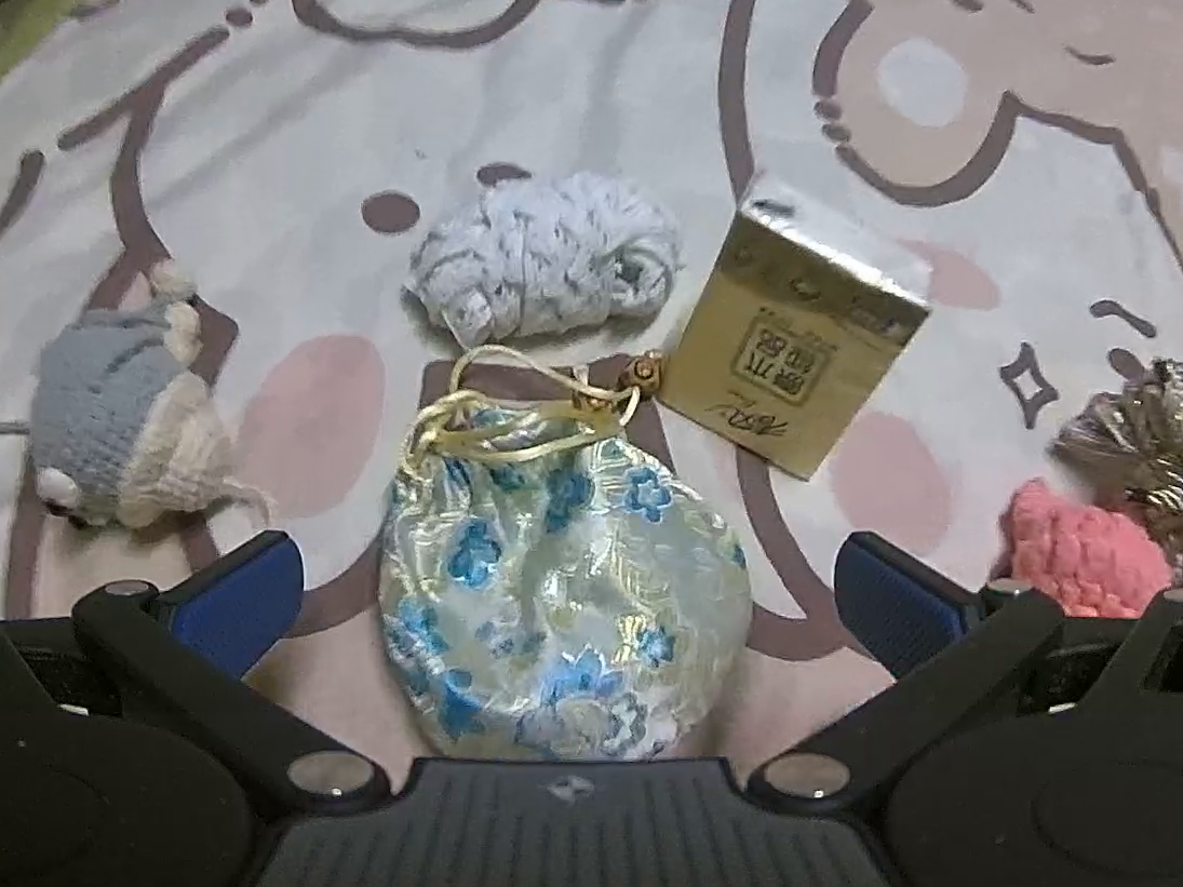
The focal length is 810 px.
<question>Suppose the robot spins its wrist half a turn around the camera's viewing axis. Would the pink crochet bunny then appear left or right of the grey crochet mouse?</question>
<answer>left</answer>
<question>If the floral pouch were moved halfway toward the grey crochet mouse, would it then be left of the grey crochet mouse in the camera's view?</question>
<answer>no</answer>
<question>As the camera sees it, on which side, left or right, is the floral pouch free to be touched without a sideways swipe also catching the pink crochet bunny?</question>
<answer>left</answer>
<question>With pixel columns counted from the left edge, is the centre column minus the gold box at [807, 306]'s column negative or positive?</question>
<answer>negative</answer>
